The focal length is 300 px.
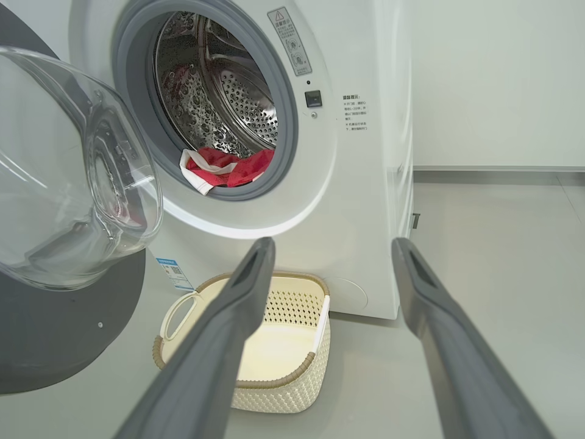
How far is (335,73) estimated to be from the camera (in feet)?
0.992

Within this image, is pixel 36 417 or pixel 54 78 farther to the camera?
pixel 36 417

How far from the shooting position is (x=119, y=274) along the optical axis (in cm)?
38.4

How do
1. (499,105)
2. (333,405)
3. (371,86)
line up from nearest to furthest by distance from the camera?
(371,86)
(333,405)
(499,105)

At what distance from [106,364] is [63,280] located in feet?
1.300

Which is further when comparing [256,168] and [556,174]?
[556,174]

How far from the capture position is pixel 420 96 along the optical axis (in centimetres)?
72.6

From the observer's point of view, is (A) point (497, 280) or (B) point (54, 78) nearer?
(B) point (54, 78)

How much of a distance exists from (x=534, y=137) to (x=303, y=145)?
66.4 centimetres

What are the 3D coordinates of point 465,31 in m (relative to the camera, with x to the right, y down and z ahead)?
(0.381, -0.416, 0.619)

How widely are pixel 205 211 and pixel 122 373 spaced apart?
1.110ft

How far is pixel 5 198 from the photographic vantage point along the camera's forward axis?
25.6 cm

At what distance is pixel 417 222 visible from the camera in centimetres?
72.0

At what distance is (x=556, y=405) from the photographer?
0.349m

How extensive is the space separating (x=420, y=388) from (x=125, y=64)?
0.623 m

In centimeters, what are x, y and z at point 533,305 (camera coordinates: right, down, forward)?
(40.8, 14.6, 47.1)

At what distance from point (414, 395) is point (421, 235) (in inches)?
14.37

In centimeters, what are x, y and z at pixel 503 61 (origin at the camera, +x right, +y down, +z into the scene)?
(47.2, -35.7, 62.4)

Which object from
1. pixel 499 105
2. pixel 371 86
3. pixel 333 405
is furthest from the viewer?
pixel 499 105

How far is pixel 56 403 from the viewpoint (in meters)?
0.544

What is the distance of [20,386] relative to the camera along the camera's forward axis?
23.7cm

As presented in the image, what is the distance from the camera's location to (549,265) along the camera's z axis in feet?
1.720

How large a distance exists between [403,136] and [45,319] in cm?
49.4
